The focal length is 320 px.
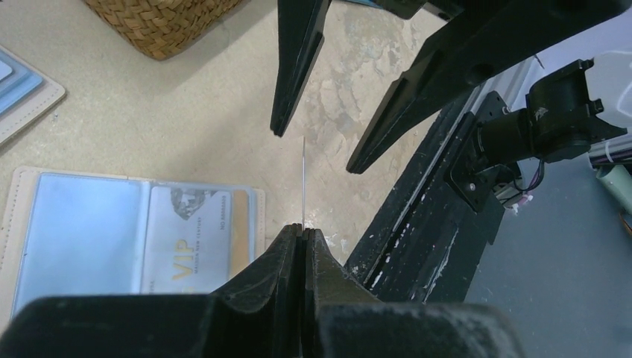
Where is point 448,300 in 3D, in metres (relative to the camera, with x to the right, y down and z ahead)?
(0.140, 0.131, 0.349)

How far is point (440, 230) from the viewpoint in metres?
0.371

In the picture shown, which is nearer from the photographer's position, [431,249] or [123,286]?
[123,286]

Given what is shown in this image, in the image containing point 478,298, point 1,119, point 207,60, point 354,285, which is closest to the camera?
point 354,285

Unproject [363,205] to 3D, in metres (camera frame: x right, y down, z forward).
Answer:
(0.044, 0.025, 0.327)

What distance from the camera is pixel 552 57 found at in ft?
1.950

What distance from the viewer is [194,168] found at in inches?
9.81

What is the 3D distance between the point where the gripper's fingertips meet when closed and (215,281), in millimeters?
112

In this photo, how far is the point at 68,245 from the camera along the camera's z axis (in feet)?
0.630

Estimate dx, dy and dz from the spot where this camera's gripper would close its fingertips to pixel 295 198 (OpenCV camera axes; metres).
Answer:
(-0.015, -0.009, 0.140)

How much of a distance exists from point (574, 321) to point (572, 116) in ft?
1.102

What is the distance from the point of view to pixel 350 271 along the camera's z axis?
303 mm

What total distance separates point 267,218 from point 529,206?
412mm

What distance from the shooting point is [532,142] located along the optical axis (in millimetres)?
371

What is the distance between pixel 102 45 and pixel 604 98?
1.416 ft

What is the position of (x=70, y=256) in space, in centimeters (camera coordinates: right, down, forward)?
(-15.0, 4.6, 19.1)

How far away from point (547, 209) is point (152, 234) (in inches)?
21.74

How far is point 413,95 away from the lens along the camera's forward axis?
0.127 m

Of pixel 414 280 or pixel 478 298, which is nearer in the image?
pixel 414 280

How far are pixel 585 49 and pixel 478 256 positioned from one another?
45.3cm

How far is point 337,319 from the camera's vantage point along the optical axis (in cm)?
3.1

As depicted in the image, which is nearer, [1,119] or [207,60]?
[1,119]

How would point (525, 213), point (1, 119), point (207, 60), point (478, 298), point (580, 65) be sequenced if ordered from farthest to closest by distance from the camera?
point (525, 213) → point (478, 298) → point (580, 65) → point (207, 60) → point (1, 119)

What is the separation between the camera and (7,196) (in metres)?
0.189

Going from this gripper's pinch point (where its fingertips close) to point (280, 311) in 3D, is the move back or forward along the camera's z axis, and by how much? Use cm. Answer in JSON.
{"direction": "back", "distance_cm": 8.5}

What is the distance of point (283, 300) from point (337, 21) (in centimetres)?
35.7

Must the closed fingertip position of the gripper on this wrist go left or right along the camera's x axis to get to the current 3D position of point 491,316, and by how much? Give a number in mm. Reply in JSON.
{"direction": "right", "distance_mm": 24}
